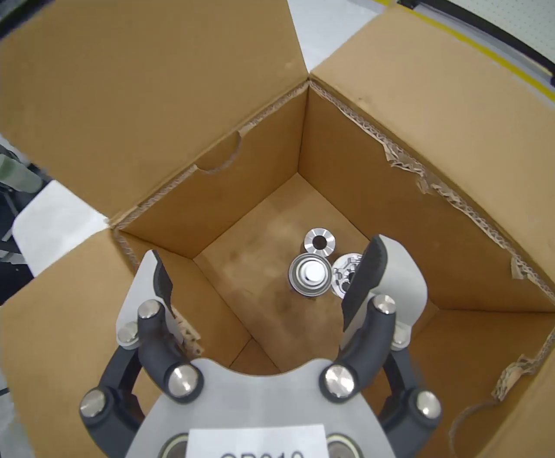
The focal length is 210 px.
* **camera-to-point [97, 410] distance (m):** 0.06
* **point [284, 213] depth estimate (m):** 0.33
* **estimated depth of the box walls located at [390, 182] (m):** 0.21
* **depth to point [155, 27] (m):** 0.12
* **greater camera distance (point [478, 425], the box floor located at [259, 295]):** box floor located at [259, 295]
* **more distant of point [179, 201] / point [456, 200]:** point [179, 201]
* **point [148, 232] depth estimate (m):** 0.21
